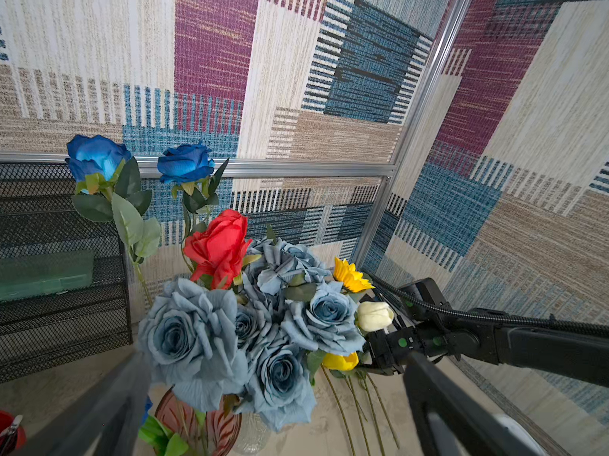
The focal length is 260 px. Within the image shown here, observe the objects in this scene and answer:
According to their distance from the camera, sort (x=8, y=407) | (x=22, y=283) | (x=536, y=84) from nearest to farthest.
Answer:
1. (x=22, y=283)
2. (x=8, y=407)
3. (x=536, y=84)

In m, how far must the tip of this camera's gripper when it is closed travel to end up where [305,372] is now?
0.177

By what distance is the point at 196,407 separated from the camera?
0.656 ft

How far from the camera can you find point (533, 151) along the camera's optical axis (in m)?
0.616

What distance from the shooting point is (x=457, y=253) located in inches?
30.55

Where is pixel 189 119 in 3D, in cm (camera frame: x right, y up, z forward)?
(-21.6, 19.0, 45.6)

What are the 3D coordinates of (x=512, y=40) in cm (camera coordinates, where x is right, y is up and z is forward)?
(47.6, 40.6, 62.0)

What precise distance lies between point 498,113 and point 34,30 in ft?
2.923

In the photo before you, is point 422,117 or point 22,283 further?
point 422,117

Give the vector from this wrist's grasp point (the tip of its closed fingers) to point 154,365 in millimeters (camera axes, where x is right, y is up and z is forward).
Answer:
(-111, -53, 98)

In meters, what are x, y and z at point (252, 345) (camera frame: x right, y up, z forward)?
(-0.053, -0.107, 0.249)

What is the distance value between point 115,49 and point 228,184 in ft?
0.951

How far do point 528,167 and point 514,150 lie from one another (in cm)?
4.7

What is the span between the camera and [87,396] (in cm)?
6.8

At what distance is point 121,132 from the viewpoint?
0.400 meters

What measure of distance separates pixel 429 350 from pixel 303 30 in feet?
1.930

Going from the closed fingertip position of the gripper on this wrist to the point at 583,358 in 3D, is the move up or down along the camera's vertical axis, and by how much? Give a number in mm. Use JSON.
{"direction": "down", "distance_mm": 80}

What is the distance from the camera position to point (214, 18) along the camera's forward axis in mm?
397

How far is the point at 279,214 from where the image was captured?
0.716 m

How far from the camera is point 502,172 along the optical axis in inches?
26.22

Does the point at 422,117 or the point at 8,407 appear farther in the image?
the point at 422,117

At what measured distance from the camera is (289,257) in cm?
29.0

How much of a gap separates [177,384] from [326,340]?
0.128 m

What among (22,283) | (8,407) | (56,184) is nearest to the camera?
(22,283)

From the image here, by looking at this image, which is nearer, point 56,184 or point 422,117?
point 56,184

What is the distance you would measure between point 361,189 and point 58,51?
768 millimetres

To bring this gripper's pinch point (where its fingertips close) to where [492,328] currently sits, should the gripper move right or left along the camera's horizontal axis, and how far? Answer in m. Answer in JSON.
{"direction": "right", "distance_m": 0.259}
